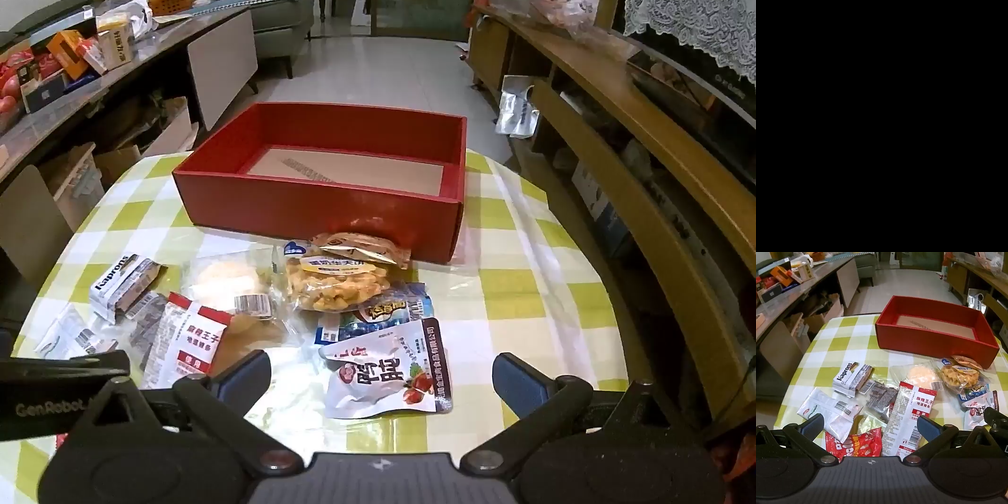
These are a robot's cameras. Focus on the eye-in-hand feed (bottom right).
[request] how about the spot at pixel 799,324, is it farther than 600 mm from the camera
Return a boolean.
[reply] false
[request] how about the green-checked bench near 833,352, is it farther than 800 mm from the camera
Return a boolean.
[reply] false
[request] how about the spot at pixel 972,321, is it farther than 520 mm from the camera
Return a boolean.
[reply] false
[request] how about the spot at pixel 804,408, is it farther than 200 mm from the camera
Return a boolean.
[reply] true
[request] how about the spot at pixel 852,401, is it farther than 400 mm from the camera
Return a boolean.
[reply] false
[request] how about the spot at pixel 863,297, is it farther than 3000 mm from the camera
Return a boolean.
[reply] false
